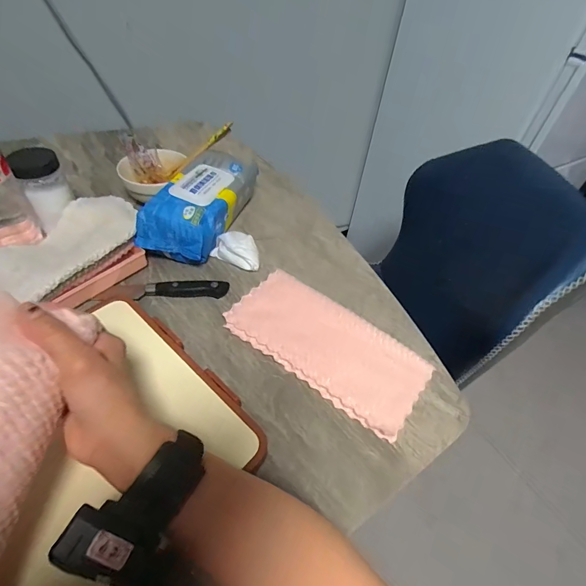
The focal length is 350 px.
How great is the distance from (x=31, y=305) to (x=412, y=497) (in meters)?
1.143

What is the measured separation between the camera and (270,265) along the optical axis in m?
0.511

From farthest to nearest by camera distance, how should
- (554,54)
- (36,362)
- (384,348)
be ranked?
(554,54) → (384,348) → (36,362)

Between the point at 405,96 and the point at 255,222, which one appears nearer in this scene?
the point at 255,222

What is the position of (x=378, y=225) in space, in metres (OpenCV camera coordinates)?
(0.306, -0.240, 1.243)

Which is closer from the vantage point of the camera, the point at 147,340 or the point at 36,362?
the point at 36,362

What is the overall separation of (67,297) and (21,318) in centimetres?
19.2

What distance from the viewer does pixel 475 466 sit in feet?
3.608

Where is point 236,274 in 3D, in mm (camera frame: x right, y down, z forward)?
(-80, -26, 495)

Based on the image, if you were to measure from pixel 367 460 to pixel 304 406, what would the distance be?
0.080 metres

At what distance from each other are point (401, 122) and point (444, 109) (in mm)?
141

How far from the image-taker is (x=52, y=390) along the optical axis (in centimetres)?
23.1

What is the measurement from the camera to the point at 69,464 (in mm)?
287

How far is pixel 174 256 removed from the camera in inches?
18.84

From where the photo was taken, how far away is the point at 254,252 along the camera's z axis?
498 millimetres

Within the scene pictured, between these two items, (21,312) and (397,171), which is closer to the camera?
(21,312)

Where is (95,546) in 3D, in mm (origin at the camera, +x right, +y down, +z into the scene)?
(-120, 154, 211)

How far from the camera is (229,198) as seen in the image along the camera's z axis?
0.511 meters

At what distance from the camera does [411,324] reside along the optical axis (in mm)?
452

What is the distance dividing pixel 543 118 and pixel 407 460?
867mm

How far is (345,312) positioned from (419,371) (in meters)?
0.111

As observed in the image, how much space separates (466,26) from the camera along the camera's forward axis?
0.891 metres

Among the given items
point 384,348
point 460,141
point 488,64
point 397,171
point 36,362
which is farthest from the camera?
point 397,171
